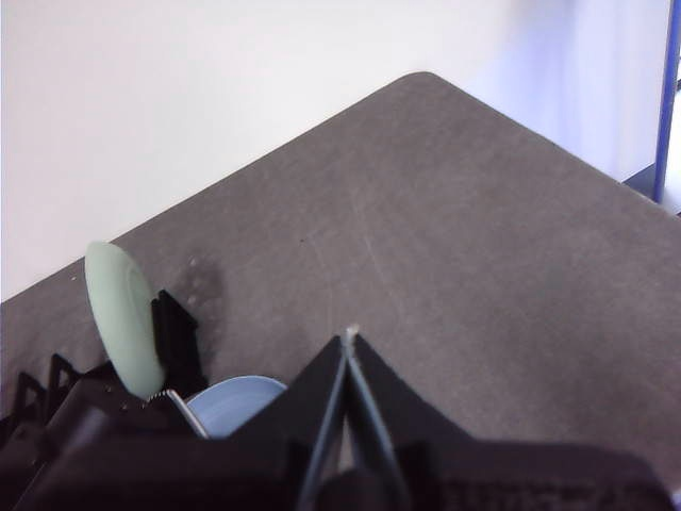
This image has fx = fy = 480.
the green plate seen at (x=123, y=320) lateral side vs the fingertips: left
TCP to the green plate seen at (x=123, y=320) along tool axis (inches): 12.2
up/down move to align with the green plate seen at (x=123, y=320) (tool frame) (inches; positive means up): -6.5
